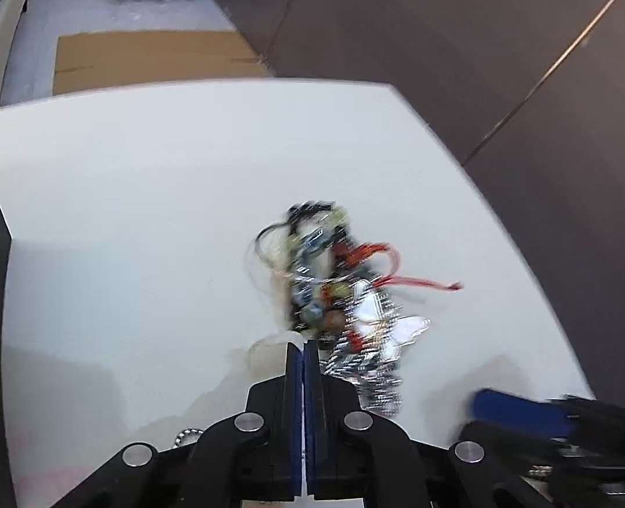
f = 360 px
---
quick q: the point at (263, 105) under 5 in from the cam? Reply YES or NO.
NO
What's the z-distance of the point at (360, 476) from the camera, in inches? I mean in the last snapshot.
2.6 in
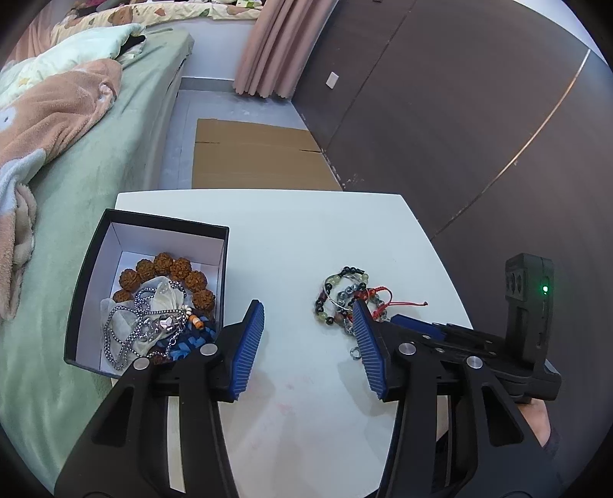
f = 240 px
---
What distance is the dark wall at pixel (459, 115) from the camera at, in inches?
22.0 in
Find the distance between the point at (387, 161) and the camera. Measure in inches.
34.3 in
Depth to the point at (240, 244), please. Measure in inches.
9.2 in
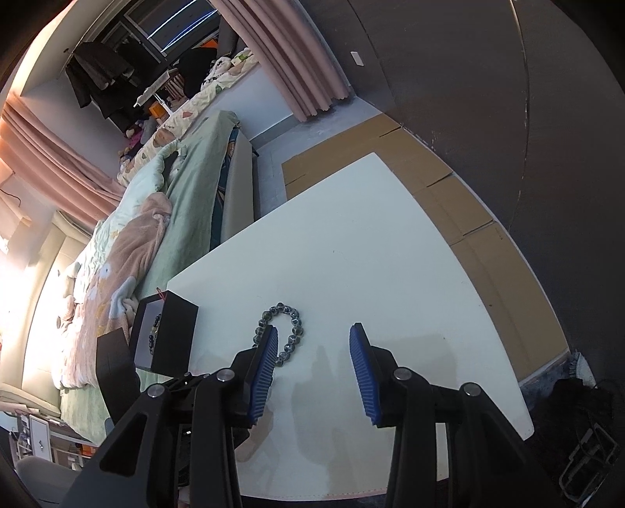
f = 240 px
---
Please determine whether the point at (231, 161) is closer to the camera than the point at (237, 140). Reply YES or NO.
YES
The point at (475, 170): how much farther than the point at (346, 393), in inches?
16.4 in
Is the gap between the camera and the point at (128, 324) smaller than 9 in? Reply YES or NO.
NO
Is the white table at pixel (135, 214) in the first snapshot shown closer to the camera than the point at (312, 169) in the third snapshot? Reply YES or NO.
YES
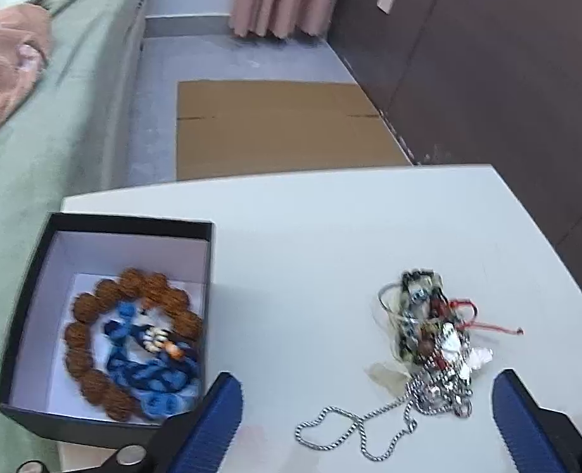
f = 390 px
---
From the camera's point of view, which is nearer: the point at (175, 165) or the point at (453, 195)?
the point at (453, 195)
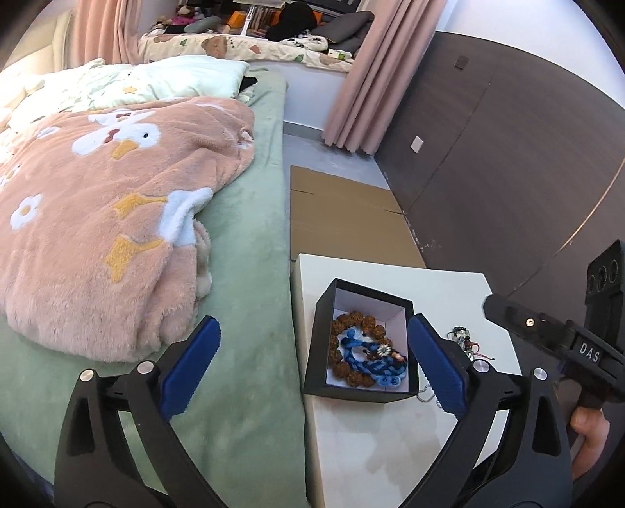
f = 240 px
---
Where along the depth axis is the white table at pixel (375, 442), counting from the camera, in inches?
7.9 in
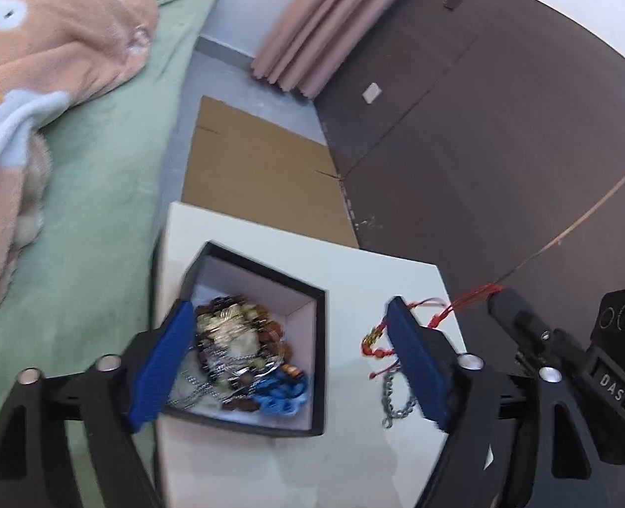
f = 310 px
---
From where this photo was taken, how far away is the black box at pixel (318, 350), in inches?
8.7 in
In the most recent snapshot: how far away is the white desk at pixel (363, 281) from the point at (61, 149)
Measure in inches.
14.8 in
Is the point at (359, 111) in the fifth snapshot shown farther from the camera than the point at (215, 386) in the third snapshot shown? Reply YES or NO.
YES
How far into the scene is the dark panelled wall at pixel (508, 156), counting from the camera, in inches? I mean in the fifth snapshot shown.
26.8 in
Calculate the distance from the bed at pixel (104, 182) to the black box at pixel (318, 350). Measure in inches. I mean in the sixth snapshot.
9.5 in
